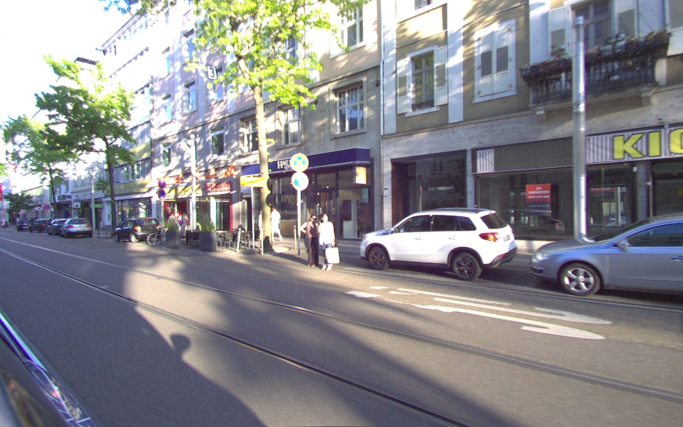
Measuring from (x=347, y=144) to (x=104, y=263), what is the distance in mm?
10613

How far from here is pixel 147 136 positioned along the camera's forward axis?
31.1m

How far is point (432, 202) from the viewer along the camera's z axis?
1816 cm

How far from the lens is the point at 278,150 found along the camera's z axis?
19.7 m

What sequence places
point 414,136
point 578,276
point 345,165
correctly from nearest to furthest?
point 578,276 → point 414,136 → point 345,165

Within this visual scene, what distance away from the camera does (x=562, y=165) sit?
1074cm

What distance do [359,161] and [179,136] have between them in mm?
18199

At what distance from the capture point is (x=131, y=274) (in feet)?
30.5

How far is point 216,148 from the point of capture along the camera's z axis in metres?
25.0

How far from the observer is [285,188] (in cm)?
2282

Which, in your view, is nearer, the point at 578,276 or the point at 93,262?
the point at 578,276

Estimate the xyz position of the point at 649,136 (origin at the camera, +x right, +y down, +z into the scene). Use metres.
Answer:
(8.36, -1.96, 9.47)

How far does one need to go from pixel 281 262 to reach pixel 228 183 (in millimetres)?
12758

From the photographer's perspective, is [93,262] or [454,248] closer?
[454,248]

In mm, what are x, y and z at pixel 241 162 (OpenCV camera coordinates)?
(-5871, -2983, 21999)

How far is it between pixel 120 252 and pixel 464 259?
14.9 m

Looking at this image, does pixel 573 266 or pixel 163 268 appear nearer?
pixel 573 266

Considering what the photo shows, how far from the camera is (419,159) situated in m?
14.0

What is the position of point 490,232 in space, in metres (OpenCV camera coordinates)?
(3.45, 0.44, 7.93)

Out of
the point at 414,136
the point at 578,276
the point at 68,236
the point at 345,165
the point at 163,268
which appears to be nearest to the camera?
the point at 578,276

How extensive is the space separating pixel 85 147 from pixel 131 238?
25.0 feet

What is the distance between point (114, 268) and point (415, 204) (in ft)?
39.6

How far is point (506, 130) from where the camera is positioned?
468 inches
